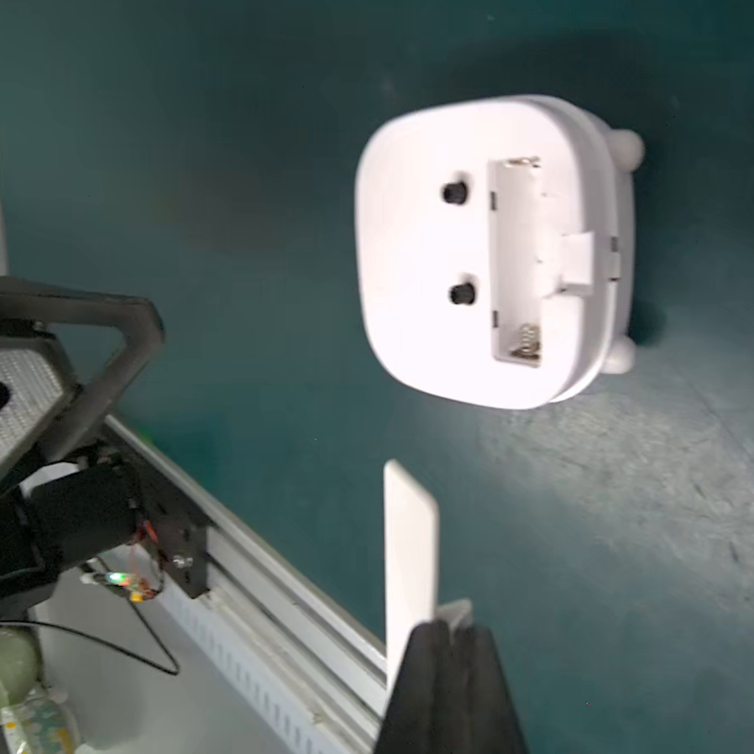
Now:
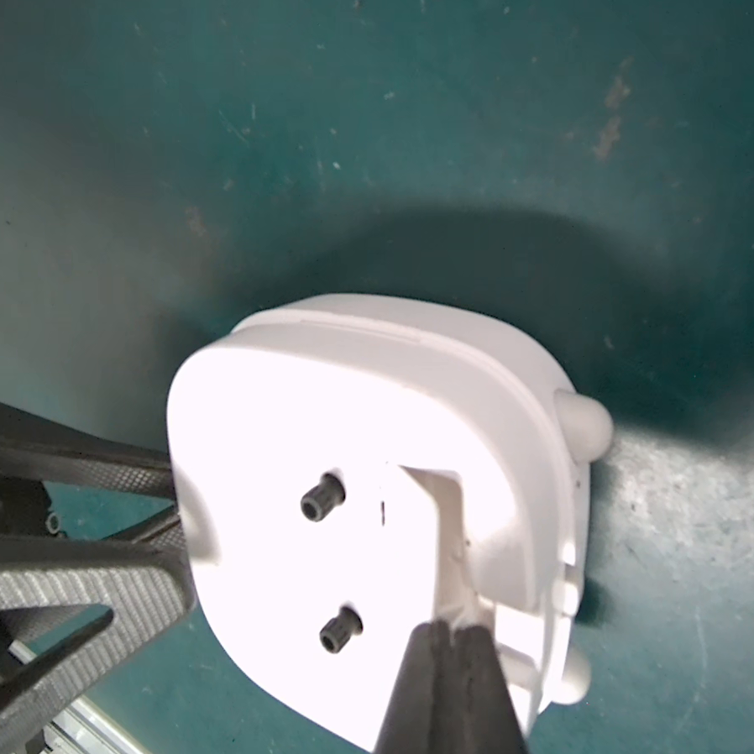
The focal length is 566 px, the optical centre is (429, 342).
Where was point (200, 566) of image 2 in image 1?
[384, 271]
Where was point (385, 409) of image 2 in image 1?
[523, 106]
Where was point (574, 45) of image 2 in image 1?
out of view
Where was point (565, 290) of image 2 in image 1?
[648, 68]
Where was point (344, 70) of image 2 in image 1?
out of view
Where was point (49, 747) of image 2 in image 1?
[210, 584]
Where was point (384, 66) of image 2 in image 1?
out of view
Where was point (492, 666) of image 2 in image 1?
on the gripper
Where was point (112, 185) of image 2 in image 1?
[327, 73]
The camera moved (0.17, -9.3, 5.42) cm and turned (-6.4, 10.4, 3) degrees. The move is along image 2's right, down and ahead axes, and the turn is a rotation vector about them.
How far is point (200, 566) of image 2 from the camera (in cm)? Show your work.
Match in image 1: (384, 271)
Lens distortion: small, but non-square pixels can throw off triangulation
Depth by eye ≈ 13.5 cm
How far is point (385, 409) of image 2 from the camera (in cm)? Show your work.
Match in image 1: (523, 106)
Lens distortion: small, but non-square pixels can throw off triangulation
Depth by eye ≈ 10.2 cm
